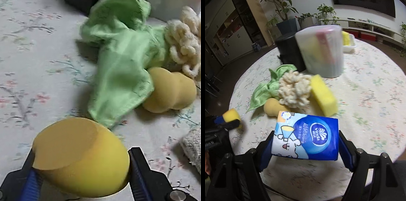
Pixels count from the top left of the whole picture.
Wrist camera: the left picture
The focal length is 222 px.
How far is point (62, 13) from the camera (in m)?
0.258
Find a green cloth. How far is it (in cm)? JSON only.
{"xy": [122, 54], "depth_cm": 15.5}
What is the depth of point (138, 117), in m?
0.194
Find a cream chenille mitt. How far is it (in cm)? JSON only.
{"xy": [198, 47], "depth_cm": 17.7}
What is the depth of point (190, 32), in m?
0.180
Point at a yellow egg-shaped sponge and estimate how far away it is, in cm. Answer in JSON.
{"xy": [79, 173], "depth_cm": 8.9}
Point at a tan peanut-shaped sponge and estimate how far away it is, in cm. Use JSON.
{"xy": [171, 89], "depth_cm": 17.2}
